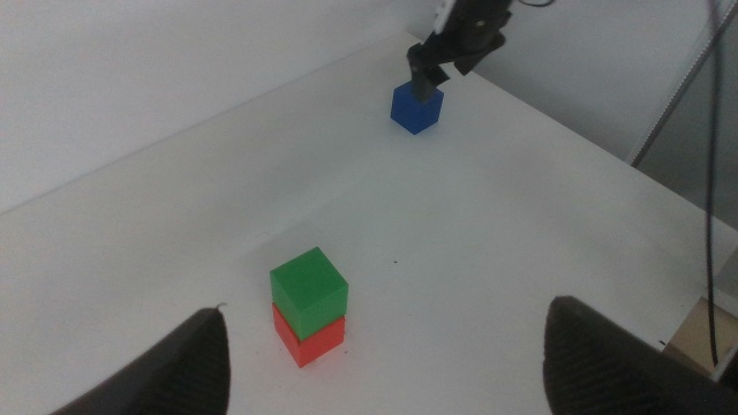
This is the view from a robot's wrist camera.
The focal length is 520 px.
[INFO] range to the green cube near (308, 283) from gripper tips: 13 inches
